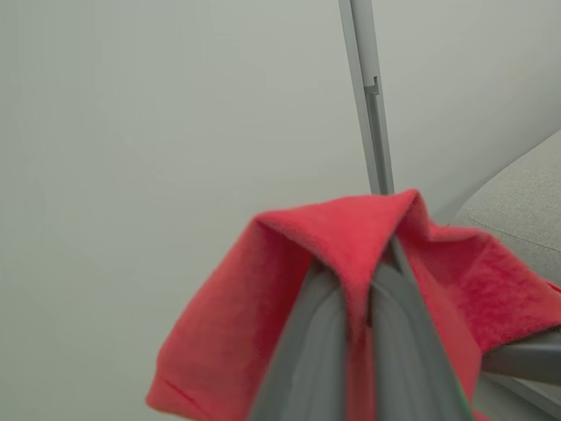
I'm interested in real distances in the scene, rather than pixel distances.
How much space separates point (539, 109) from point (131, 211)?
46.38 inches

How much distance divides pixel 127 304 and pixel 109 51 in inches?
12.27

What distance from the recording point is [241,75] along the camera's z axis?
56.3 centimetres

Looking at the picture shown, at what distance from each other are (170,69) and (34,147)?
0.555 feet

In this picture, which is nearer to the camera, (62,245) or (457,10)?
(62,245)

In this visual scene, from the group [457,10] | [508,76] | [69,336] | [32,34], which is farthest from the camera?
[508,76]

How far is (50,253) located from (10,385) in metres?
0.159

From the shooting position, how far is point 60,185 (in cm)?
48.9

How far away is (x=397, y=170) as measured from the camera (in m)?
0.797

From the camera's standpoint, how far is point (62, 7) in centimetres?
44.5

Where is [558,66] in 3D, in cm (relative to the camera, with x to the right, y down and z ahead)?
(89.6, -46.9, 109.6)

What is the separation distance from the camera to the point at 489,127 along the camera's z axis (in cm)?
95.2

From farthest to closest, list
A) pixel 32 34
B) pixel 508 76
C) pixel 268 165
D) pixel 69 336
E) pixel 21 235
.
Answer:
pixel 508 76 > pixel 268 165 > pixel 69 336 > pixel 21 235 > pixel 32 34

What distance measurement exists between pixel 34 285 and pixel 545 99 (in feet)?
4.354

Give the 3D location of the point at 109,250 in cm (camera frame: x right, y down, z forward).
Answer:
(-20.4, 4.7, 53.4)

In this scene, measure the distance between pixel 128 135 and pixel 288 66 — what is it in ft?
0.802

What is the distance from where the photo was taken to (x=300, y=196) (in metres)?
0.670

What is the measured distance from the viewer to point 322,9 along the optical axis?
23.69 inches

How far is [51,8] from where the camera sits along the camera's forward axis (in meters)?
0.441

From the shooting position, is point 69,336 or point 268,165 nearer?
point 69,336

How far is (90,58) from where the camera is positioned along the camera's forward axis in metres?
0.471

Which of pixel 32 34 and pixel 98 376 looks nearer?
pixel 32 34

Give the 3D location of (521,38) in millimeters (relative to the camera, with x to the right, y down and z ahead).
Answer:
(646, -471, 933)
